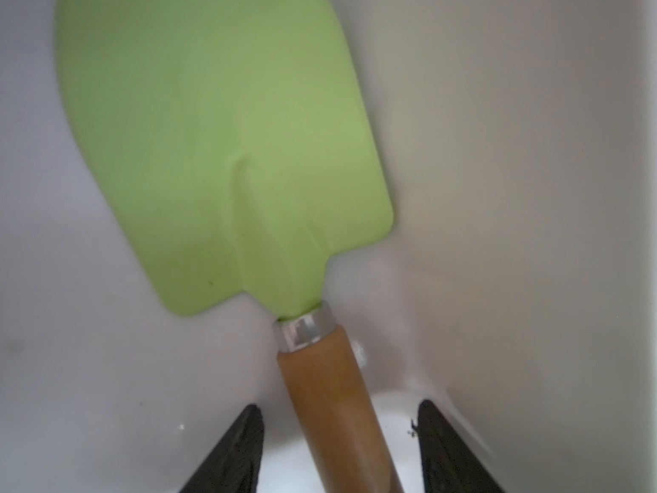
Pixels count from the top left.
The z-distance from the camera to point column 348, row 144 is 8.8 centimetres.
The z-distance from the camera to point column 236, row 387 is 9.3 centimetres.
The camera depth at point column 65, row 161 is 7.5 centimetres.
Seen from the camera, point column 33, row 469 lies at a depth of 8.5 centimetres.
distance from point column 236, row 387 to point column 65, row 161 is roughly 7.5 centimetres
The 3D distance between point column 257, row 396 and point column 33, row 469 comes to 6.5 centimetres.
